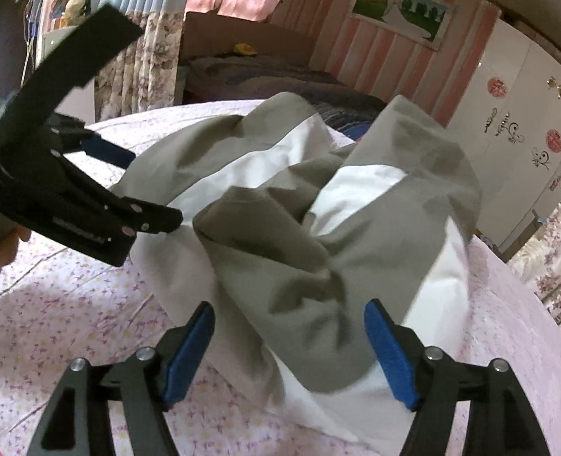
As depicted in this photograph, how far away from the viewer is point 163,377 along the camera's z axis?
2.44 inches

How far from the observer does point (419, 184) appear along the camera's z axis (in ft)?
0.600

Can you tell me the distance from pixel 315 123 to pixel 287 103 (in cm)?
5.0

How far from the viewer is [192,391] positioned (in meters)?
0.132

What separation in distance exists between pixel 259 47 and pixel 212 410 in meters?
3.234

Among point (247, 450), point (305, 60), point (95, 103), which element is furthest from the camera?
point (305, 60)

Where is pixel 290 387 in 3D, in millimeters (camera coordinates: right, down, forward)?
(6, 96, 132)

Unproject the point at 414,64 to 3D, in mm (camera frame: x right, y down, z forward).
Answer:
(1593, -1996, 2273)

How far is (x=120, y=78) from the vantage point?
1.032 meters

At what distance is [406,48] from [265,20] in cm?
172.2

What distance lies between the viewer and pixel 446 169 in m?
0.199

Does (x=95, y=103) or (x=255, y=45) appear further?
(x=255, y=45)

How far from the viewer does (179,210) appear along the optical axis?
164 mm

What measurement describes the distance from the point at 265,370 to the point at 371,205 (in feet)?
0.428

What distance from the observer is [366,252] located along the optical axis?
0.499 ft

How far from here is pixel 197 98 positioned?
195.2 centimetres

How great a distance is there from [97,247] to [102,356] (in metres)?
0.087

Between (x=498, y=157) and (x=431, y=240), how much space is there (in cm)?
257.9

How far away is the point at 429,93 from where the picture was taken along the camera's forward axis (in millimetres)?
2334

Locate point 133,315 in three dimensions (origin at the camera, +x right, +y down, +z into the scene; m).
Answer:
(-0.109, 0.063, 0.157)

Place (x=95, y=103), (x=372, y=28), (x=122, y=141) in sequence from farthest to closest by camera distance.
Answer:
(x=372, y=28)
(x=95, y=103)
(x=122, y=141)

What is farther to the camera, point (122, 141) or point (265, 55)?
point (265, 55)

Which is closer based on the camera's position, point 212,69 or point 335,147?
point 335,147
